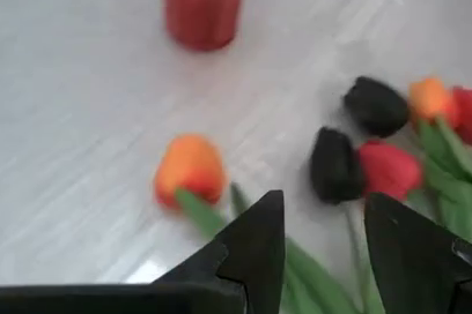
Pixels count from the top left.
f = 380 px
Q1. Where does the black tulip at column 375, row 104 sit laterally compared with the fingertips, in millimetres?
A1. 46 mm right

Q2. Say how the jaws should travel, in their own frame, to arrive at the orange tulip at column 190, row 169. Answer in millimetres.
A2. 63 mm left, then 24 mm down, then 84 mm forward

